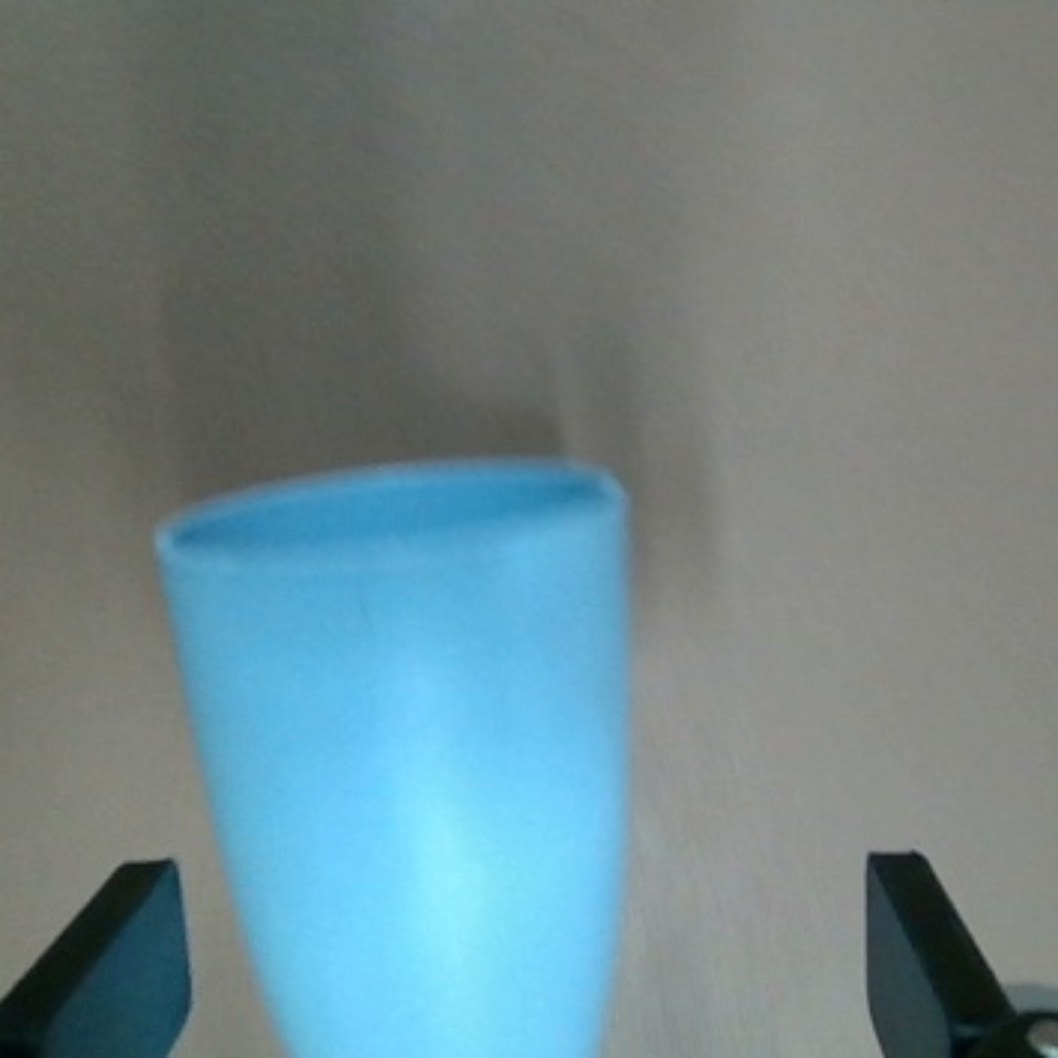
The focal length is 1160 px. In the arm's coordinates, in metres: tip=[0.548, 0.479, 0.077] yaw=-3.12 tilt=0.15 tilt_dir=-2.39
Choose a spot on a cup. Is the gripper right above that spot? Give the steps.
Cup: at (413, 784)
Where the gripper would land: (525, 852)
Error right in the picture ≈ -0.016 m
Error up in the picture ≈ 0.013 m
Picture right, in the arm's axes = (cos(yaw), sin(yaw)) = (cos(-3.12), sin(-3.12)) = (-1.000, -0.022)
Picture up, in the arm's axes = (-sin(yaw), cos(yaw)) = (0.022, -1.000)
Move = error right * picture right + error up * picture up = -0.016 * (-1.000, -0.022) + 0.013 * (0.022, -1.000) = (0.016, -0.013) m
Goal = tip + move = (0.548, 0.479) + (0.016, -0.013) = (0.564, 0.466) m
Distance to move = sqrt(0.016^2 + (-0.013)^2) = 0.021 m
Lined up (within 0.02 m)? 0.021 >= 0.02, so no
